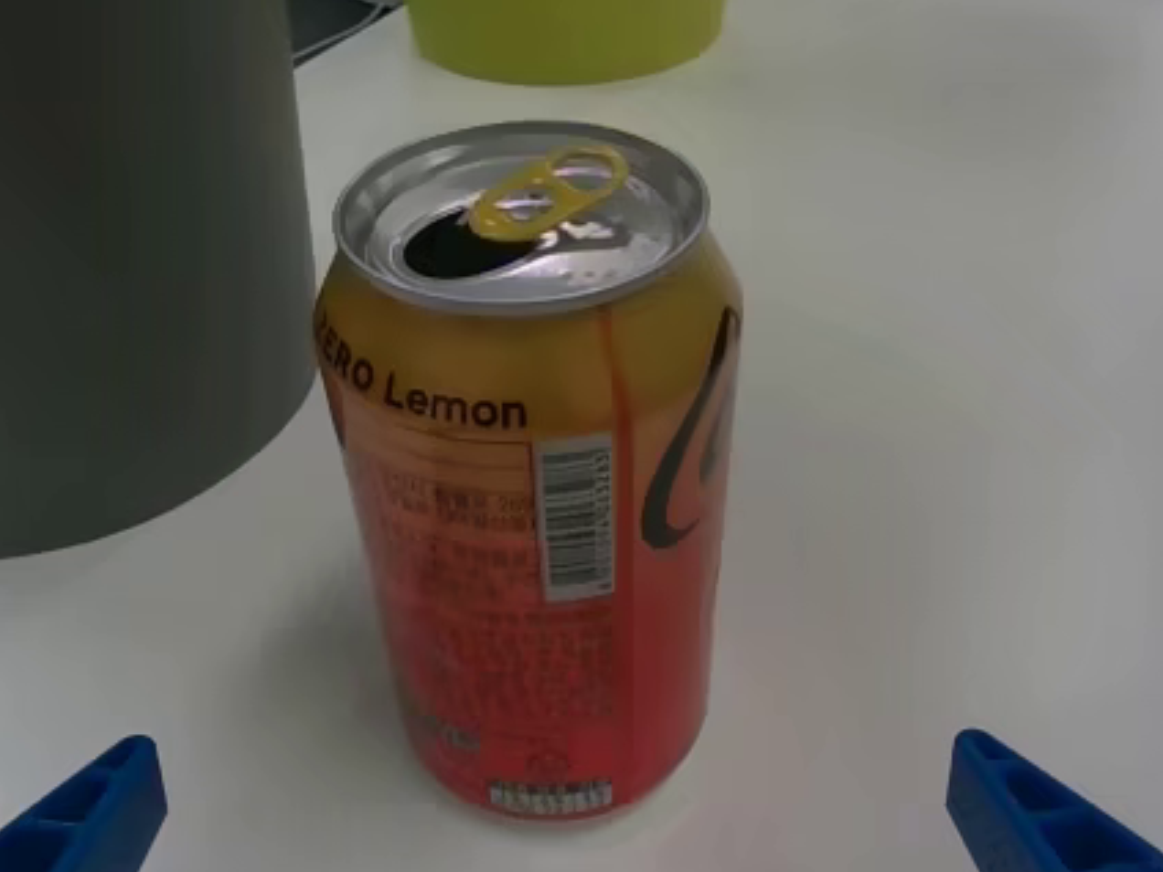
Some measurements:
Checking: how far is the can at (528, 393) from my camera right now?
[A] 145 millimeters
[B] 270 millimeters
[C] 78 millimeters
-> A
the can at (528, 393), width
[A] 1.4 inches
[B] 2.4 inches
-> B
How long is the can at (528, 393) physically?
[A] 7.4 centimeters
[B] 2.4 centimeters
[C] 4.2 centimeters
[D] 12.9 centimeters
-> D
